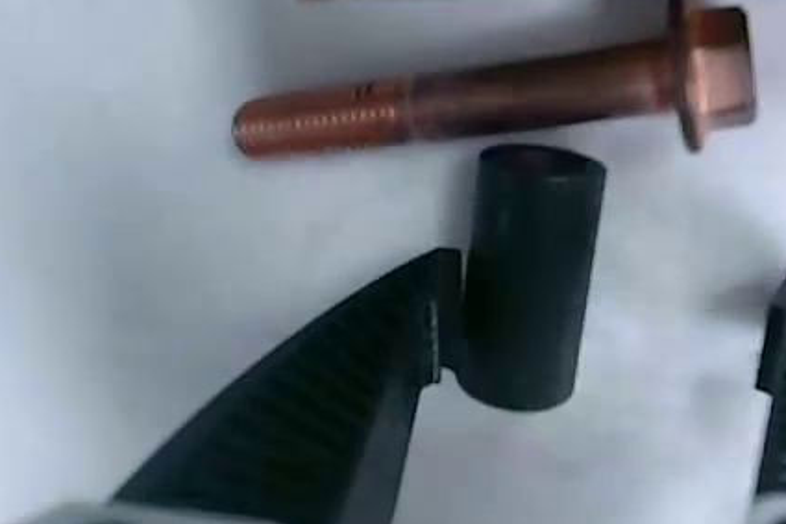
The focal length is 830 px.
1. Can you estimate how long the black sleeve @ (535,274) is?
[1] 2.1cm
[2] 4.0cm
[2]
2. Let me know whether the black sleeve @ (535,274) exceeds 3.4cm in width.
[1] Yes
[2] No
[2]
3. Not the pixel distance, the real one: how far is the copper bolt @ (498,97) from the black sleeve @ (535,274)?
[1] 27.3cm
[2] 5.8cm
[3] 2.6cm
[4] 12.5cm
[3]
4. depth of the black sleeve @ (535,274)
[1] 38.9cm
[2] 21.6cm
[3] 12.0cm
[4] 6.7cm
[3]
